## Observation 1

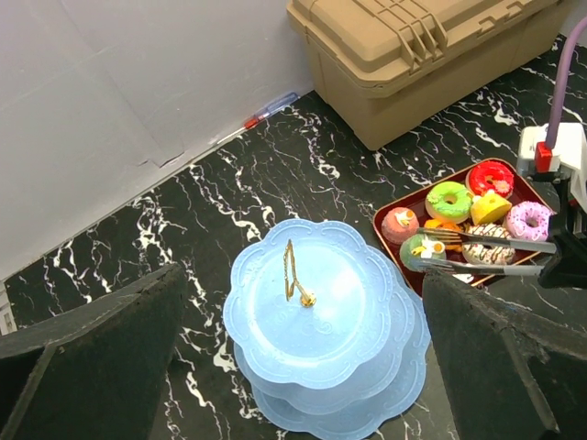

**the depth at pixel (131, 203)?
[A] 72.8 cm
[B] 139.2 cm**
A

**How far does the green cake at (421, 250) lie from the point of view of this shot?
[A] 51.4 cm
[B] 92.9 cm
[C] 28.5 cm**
A

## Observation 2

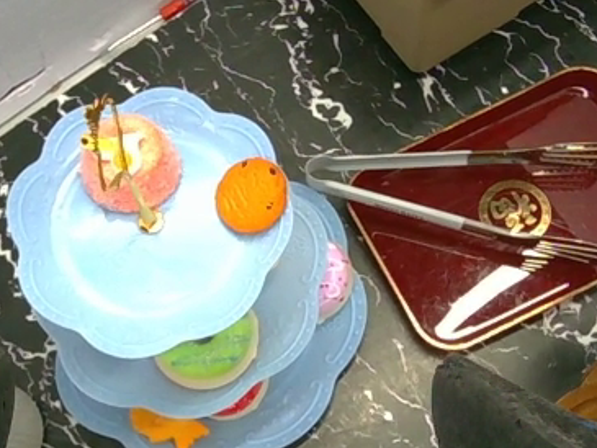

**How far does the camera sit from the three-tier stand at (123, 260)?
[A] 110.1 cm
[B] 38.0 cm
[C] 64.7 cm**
B

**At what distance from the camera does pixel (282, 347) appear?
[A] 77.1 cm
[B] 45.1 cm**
B

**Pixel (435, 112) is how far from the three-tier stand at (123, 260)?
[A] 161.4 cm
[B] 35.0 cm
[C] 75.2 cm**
B

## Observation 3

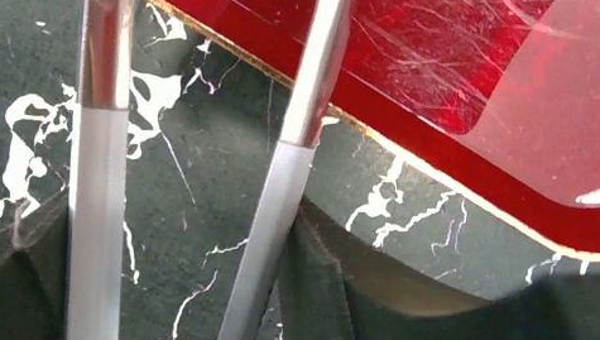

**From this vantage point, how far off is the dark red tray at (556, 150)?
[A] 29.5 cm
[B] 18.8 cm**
B

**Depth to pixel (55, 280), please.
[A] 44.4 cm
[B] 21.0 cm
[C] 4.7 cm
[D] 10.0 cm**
D

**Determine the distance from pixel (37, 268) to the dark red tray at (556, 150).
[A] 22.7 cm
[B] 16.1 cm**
B

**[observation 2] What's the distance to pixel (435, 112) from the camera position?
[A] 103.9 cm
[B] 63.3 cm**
B

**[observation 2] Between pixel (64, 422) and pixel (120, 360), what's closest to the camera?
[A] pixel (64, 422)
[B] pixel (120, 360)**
B

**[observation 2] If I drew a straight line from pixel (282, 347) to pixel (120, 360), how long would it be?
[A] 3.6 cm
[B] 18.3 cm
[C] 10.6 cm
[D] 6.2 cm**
C

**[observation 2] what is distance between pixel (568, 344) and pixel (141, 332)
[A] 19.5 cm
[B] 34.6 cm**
B

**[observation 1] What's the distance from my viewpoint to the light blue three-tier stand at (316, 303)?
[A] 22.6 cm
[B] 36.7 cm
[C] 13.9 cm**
B

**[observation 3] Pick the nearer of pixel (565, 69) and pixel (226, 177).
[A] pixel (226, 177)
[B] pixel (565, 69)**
B

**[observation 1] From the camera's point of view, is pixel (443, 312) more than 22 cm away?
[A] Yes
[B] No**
B

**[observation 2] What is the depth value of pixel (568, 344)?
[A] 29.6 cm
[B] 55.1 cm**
B

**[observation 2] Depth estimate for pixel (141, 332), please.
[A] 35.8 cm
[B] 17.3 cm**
A

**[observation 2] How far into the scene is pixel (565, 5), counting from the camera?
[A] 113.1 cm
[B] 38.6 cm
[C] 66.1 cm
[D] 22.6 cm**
C

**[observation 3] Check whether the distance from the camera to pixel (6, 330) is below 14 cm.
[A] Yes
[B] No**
A

